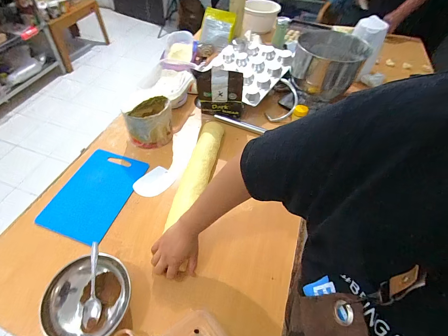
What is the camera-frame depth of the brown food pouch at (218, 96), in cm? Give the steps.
Opposite edges: (219, 67), (219, 115)
True size across the view ≈ 16.5 cm
Size in the image = 115 - 67 = 48 px
Focal length ≈ 240 px
Depth = focal length * true size / size in the image = 240 * 16.5 / 48 = 82.5 cm
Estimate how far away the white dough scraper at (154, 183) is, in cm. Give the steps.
Opposite edges: (138, 195), (171, 170)
True size across the view ≈ 12.4 cm
Size in the image = sqrt((171 - 138)^2 + (195 - 170)^2) = 41 px
Depth = focal length * true size / size in the image = 240 * 12.4 / 41 = 72.6 cm
